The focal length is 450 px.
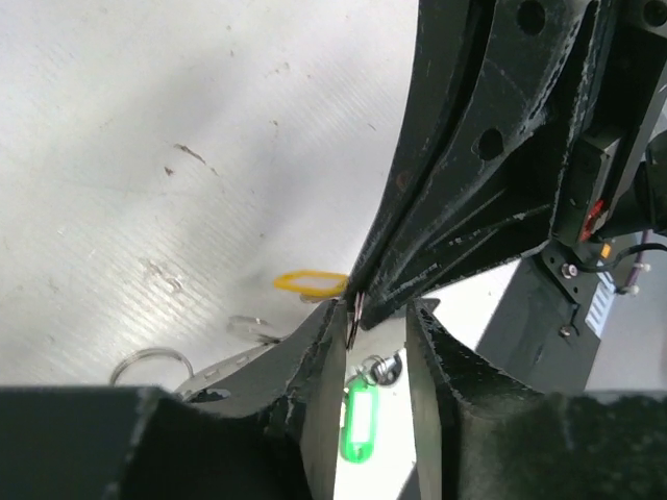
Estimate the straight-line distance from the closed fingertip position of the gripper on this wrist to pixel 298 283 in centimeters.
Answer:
14.8

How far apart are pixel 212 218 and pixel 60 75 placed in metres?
0.110

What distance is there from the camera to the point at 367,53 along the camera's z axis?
358 millimetres

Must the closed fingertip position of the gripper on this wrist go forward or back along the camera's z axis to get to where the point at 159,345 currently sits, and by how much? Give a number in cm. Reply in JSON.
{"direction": "forward", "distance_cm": 10.4}

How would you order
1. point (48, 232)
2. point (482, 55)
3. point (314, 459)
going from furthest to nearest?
point (48, 232)
point (482, 55)
point (314, 459)

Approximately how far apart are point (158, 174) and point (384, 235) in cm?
17.1

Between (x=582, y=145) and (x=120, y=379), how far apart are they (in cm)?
23.6

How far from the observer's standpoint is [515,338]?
1.171 ft

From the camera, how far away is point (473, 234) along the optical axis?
0.164 m

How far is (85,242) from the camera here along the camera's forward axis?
0.250 m

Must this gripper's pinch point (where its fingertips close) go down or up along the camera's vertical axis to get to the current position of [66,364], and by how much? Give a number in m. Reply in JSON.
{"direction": "down", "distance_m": 0.037}

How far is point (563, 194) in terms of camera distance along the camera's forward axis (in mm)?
146

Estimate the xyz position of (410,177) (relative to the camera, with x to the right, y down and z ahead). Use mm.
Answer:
(24, -23, 141)

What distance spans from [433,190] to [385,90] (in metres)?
0.246

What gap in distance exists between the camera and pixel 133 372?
245mm

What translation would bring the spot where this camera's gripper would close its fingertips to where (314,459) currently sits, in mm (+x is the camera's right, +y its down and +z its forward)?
(-18, 19, -66)

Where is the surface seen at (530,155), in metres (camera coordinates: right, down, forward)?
(0.064, -0.030, 0.140)

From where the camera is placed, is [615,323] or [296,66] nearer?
[296,66]

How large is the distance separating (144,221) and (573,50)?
0.755 feet

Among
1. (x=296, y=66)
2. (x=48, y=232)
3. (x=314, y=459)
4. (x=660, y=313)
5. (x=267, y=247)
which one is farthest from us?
(x=660, y=313)

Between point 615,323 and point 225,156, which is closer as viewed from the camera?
point 225,156

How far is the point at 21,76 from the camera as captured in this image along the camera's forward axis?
0.255m

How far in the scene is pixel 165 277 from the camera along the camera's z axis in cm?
26.1

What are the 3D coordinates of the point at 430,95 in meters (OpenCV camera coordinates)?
(0.027, -0.043, 0.125)

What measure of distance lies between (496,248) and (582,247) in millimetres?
286

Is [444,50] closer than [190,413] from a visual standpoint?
No

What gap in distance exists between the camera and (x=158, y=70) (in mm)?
286
